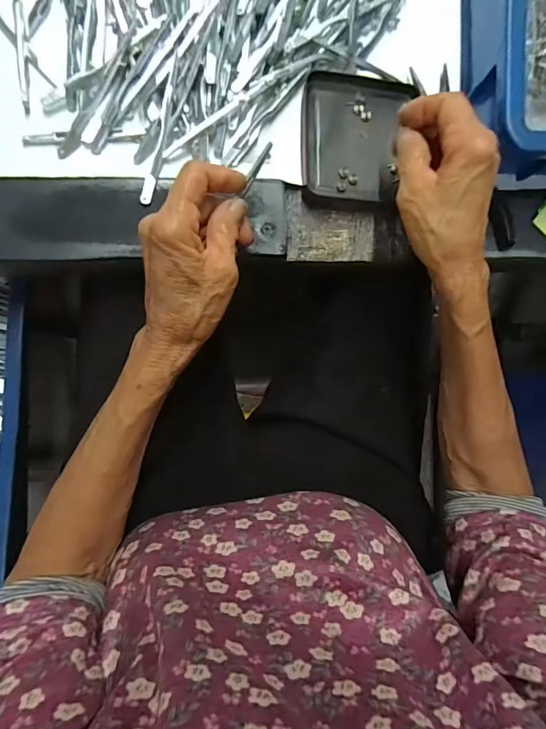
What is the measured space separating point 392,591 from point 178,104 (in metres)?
0.356

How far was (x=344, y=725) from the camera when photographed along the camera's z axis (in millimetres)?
196

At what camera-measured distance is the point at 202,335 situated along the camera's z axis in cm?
26.0

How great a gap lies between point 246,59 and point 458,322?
0.806ft

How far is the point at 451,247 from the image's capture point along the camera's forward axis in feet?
0.860

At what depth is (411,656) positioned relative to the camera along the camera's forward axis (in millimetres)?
242

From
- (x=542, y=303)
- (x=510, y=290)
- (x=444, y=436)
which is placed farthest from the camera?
(x=542, y=303)

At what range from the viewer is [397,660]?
237 millimetres

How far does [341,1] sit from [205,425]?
37.1 cm

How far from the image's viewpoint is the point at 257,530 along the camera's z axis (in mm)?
300

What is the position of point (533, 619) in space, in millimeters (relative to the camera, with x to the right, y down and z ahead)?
(149, 146, 239)

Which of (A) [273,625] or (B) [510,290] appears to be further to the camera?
(B) [510,290]

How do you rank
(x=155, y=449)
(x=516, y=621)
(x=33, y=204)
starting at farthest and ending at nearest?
(x=155, y=449) → (x=33, y=204) → (x=516, y=621)

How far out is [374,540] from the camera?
30.5 centimetres

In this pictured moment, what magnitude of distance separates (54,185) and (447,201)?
260 millimetres

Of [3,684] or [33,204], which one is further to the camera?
[33,204]

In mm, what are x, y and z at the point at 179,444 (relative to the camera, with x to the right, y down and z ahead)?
(-89, 77, 399)

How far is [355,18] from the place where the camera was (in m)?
0.322

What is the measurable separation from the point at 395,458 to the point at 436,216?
0.267 m

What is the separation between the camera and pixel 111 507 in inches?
11.27

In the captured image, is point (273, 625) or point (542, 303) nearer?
point (273, 625)

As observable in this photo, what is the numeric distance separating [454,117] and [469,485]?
0.866ft

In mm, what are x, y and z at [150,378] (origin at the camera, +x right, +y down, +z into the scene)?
(-75, 9, 259)
